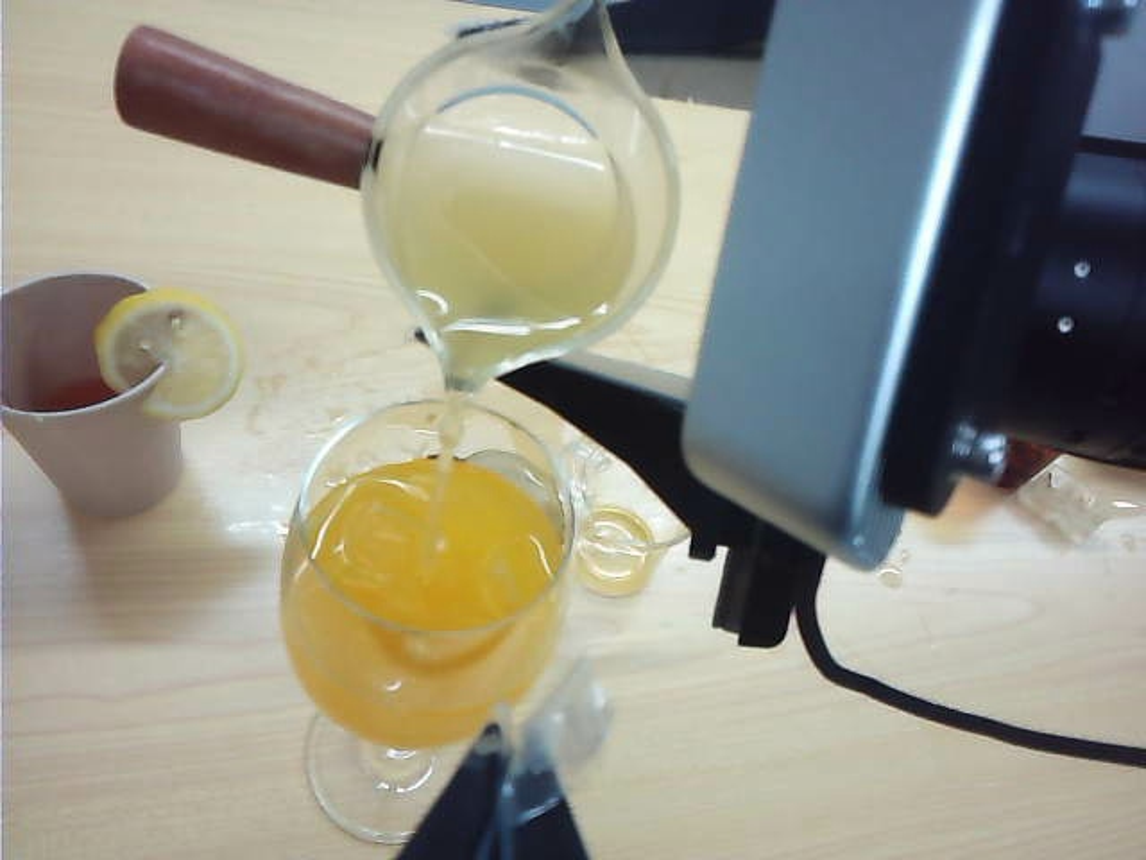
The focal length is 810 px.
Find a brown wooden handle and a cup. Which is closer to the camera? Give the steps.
Brown wooden handle: pixel (181, 90), depth ~ 14.6 cm
Cup: pixel (113, 457), depth ~ 33.5 cm
Comparison: 14.6 < 33.5
Closer to the camera: brown wooden handle
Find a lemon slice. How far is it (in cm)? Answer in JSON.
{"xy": [169, 326], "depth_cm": 32.0}
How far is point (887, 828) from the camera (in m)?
0.375
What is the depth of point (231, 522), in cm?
38.7
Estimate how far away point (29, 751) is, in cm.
31.5
